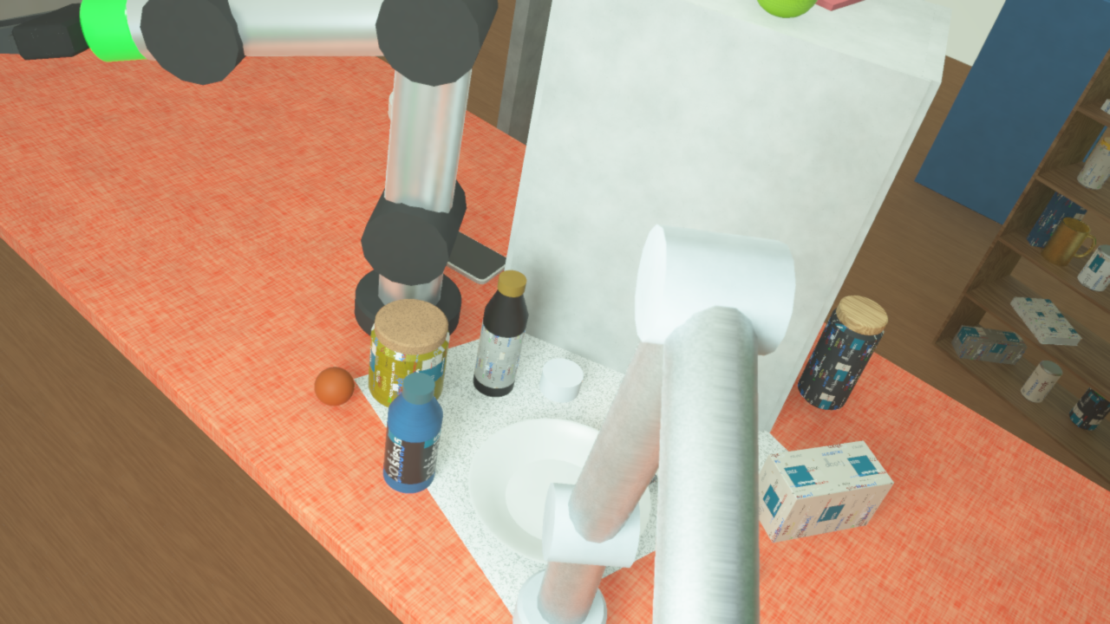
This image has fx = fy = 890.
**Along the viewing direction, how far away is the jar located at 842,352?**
Approx. 41.5 inches

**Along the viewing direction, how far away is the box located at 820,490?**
Approx. 35.8 inches

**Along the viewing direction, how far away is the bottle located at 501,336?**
Approx. 38.3 inches

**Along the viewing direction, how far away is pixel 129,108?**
Approx. 53.5 inches

